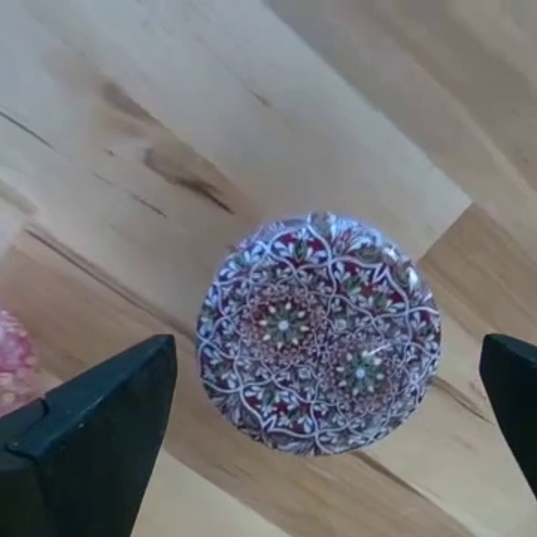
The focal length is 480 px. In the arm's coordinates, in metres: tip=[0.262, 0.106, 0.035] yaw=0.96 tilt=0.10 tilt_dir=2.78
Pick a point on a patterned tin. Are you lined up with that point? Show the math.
Patterned tin: at (316, 331)
Going straight down, the gripper lands at: (337, 337)
Offset right in the picture ≈ -0.005 m
Offset up in the picture ≈ 0.002 m
Picture right, in the arm's axes = (cos(yaw), sin(yaw)) = (cos(0.96), sin(0.96)) = (0.574, 0.819)
Picture up, in the arm's axes = (-sin(yaw), cos(yaw)) = (-0.819, 0.574)
Move = offset right · picture right + offset up · picture up = -0.005 · (0.574, 0.819) + 0.002 · (-0.819, 0.574) = (-0.005, -0.003) m
Goal = tip + move = (0.262, 0.106) + (-0.005, -0.003) = (0.257, 0.103) m
Distance to move = √((-0.005)² + (-0.003)²) = 0.006 m
Lined up (within 0.02 m)? 0.006 < 0.02, so yes
